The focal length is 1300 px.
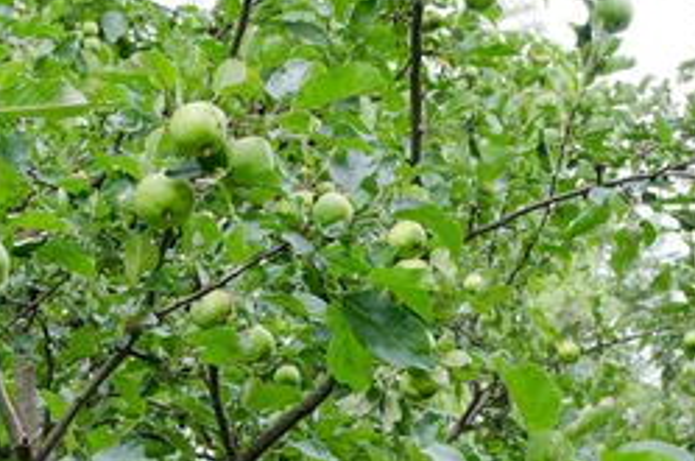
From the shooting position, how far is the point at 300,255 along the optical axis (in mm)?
2051

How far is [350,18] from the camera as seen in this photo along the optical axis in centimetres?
277

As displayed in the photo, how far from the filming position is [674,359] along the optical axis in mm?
5021

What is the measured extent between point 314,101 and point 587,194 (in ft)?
3.42

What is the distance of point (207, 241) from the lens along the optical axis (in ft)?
7.34

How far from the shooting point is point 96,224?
2535 mm

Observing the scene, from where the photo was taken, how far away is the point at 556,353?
13.1 ft

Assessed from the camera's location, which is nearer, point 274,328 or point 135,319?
point 135,319

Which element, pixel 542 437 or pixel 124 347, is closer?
pixel 542 437

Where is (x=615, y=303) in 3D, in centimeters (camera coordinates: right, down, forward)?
(156, 43, 762)

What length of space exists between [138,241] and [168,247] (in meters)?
0.12

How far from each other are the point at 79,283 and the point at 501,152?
971mm

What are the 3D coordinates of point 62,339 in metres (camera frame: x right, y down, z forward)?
(-0.67, 0.25, 3.01)

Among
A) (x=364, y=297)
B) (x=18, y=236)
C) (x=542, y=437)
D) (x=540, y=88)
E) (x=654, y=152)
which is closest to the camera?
(x=542, y=437)

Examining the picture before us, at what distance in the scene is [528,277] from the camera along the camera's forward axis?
4.01 m

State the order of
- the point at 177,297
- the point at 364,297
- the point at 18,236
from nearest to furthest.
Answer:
the point at 364,297
the point at 177,297
the point at 18,236

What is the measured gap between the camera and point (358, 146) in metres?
2.08

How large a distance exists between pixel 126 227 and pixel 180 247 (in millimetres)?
158

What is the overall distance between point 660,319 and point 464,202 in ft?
4.51

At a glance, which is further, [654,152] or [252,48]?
[654,152]

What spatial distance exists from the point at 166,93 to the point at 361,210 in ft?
1.37

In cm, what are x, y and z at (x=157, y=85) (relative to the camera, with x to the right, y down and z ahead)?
(-29, -22, 201)

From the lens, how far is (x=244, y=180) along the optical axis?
6.45ft
